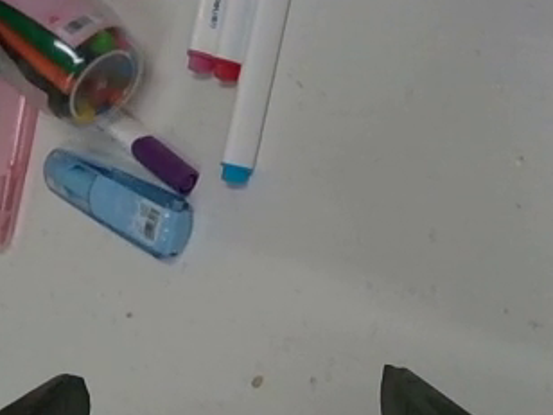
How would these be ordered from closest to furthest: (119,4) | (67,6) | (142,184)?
(67,6) < (142,184) < (119,4)

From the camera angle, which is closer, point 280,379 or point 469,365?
point 469,365

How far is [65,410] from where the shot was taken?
0.418 feet

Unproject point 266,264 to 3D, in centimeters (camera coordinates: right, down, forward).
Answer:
(-0.4, 2.3, 27.7)

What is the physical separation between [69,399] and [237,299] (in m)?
0.153

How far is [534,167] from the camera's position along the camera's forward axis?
0.230 m

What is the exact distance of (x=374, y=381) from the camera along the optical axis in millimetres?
250

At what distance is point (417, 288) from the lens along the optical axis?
0.245 meters

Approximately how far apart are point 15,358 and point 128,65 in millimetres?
158

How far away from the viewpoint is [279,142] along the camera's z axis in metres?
0.278

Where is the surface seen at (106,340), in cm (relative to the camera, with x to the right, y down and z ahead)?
(-7.7, 6.0, 31.5)

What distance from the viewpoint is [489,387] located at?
9.06 inches

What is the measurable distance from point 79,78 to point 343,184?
4.22 inches

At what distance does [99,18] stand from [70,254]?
10.9cm

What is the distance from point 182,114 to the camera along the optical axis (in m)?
0.303

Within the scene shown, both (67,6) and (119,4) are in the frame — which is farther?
(119,4)

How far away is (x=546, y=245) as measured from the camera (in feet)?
0.741

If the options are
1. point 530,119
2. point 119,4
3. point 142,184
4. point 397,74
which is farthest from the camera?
point 119,4

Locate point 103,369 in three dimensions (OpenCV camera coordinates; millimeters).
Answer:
(-79, 73, 315)

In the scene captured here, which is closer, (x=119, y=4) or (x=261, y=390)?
(x=261, y=390)

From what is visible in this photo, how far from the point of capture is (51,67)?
0.273 meters

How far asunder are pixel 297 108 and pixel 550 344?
0.407 ft

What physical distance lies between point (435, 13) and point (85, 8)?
132 mm
